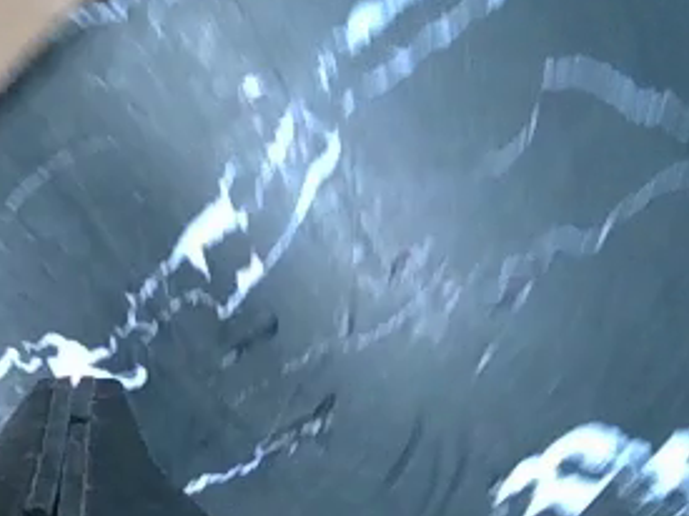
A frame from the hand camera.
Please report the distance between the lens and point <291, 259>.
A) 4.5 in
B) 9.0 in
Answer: B
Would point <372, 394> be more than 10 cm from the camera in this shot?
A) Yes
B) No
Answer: A
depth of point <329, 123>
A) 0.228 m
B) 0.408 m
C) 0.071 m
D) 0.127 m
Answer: A
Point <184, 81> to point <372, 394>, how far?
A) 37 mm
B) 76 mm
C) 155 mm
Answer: B
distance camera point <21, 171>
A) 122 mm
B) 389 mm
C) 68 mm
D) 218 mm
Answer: D
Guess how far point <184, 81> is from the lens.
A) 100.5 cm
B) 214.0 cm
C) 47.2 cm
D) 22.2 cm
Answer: D
